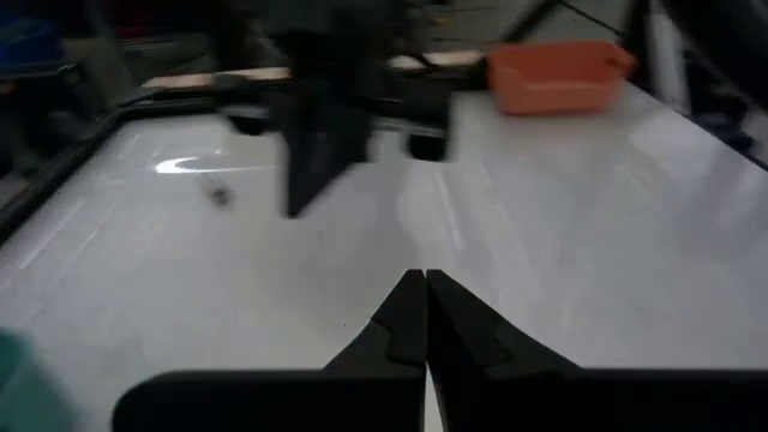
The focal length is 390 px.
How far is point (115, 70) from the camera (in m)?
2.847
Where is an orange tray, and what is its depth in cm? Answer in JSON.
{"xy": [555, 73], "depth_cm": 53.0}
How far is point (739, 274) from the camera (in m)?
0.283
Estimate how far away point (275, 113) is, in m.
0.268
